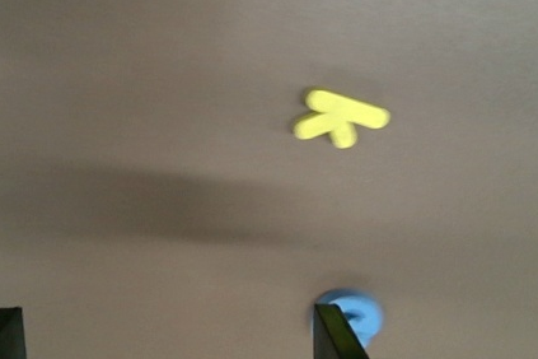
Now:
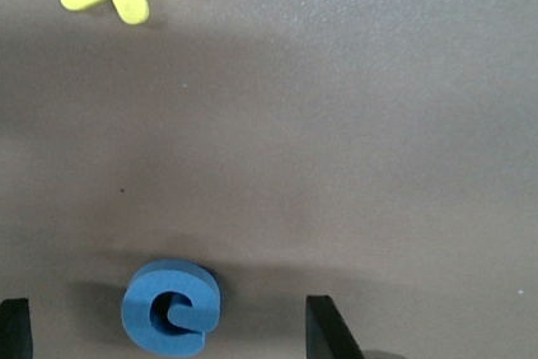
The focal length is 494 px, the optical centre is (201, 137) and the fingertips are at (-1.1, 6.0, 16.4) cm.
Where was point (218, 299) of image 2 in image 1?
[380, 317]
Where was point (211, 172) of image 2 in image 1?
[384, 237]
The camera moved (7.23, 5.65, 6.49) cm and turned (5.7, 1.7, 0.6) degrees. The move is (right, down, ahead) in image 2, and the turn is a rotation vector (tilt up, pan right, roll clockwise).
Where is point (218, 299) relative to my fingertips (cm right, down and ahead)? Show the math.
In image 1: (380, 317)
Lens distortion: small
Without the rotation = (380, 317) rotated by (-5.7, -1.7, -0.6) degrees = (373, 371)
Disparity in x = 373 − 218 = 155 px
Pixels from centre = 373 − 201 = 172 px
Depth = (focal length × move right − pixels from centre × move ahead) / disparity = (494 × 7.23 − 172 × 6.49) / 155 = (3571.62 − 1116.28) / 155 = 2455.34 / 155 = 15.8 cm
Right of the camera = (x − centre x) × depth / focal length = (218 − 201) × 15.8 / 494 = 0.5 cm
Down from the camera = (y − centre y) × depth / focal length = (299 − 137) × 15.8 / 494 = 5.2 cm
Offset = (right, down, depth) − fingertips = (0.5, 5.2, 15.8) − (-1.1, 6.0, 16.4) = (1.6, -0.8, -0.6) cm
If I closed now, would that point be between the fingertips? yes
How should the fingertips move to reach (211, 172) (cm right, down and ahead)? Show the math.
In image 1: (384, 237)
Lens distortion: small
Without the rotation = (384, 237) rotated by (-5.7, -1.7, -0.6) degrees = (373, 286)
Disparity in x = 373 − 211 = 162 px
Pixels from centre = 373 − 201 = 172 px
Depth = (focal length × move right − pixels from centre × move ahead) / disparity = (494 × 7.23 − 172 × 6.49) / 162 = (3571.62 − 1116.28) / 162 = 2455.34 / 162 = 15.2 cm
Right of the camera = (x − centre x) × depth / focal length = (211 − 201) × 15.2 / 494 = 0.3 cm
Down from the camera = (y − centre y) × depth / focal length = (172 − 137) × 15.2 / 494 = 1.1 cm
Offset = (right, down, depth) − fingertips = (0.3, 1.1, 15.2) − (-1.1, 6.0, 16.4) = (1.4, -4.9, -1.2) cm
If I closed now, would that point be between the fingertips? no
